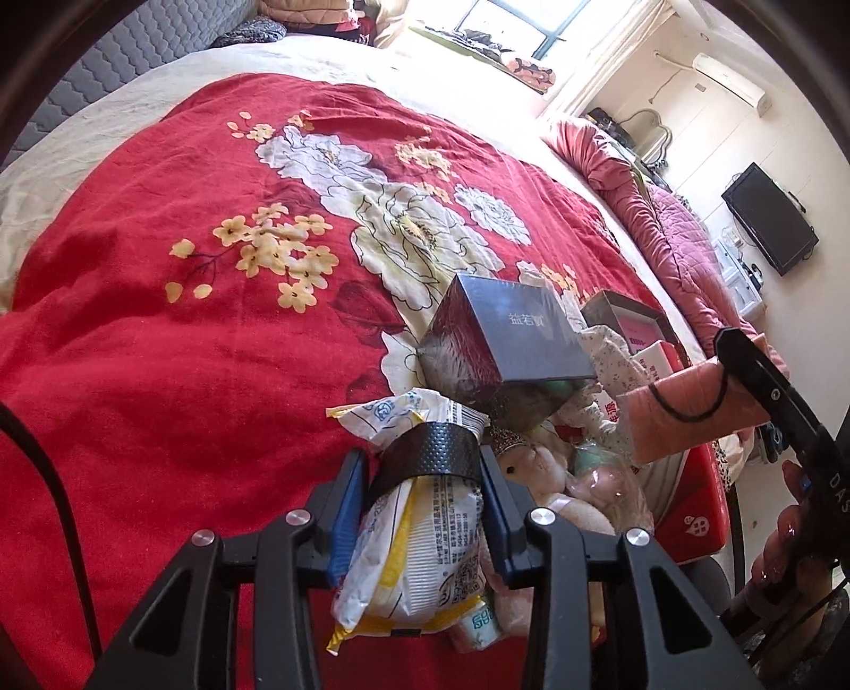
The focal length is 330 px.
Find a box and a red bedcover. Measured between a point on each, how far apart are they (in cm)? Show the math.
Box: pixel (500, 348), depth ≈ 15.5 cm
Red bedcover: pixel (246, 272), depth ≈ 17.4 cm
Offset across the image ≈ 15.5 cm
Depth offset = 17.4 - 15.5 = 1.9 cm
Total distance = √(offset across the image² + depth offset²) = √(15.5² + 1.9²) = 15.6 cm
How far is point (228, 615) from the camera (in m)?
0.052
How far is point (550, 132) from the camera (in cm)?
89.5
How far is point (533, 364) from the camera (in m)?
0.157
